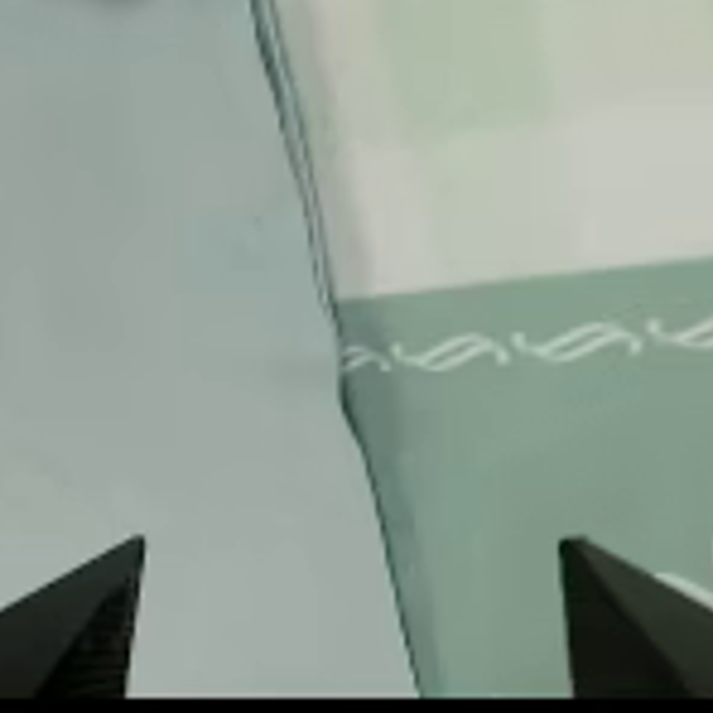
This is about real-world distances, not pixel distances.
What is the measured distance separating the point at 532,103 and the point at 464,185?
0.028 m

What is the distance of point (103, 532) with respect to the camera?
39.7 cm

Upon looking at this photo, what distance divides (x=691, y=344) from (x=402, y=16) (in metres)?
0.114

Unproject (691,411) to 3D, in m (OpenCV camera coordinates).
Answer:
(0.090, 0.015, 0.297)

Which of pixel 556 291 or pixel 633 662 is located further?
pixel 556 291

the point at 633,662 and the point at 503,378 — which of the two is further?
the point at 503,378

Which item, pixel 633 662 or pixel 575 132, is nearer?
pixel 633 662

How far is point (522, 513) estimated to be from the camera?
12.94 inches

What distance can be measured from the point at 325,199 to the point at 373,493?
9.5 cm

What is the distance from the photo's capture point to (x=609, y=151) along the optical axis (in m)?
0.279

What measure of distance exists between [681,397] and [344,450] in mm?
104

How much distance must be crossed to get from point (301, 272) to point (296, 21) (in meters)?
0.072

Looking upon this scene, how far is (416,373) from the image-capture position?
0.324m

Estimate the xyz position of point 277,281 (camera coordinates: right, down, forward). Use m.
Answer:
(-0.024, -0.022, 0.331)

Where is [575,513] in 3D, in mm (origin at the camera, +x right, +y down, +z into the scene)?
(64, 46, 321)

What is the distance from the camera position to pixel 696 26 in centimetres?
26.0

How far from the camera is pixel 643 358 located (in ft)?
0.971

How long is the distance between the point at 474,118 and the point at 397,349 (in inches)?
2.84

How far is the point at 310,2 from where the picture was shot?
29.3 centimetres

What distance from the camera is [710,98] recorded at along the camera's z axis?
0.265 meters

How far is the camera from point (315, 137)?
308 millimetres
